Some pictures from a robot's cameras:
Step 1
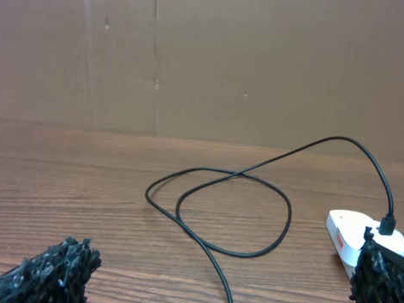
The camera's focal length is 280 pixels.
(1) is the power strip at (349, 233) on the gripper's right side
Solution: yes
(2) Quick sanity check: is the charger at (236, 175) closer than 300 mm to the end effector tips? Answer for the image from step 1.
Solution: no
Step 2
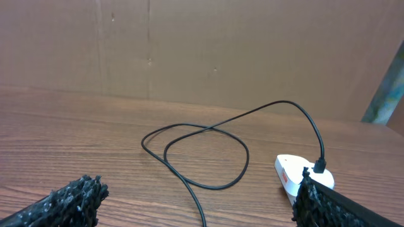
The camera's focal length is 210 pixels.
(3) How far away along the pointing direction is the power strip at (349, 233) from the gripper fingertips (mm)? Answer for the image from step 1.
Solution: 173
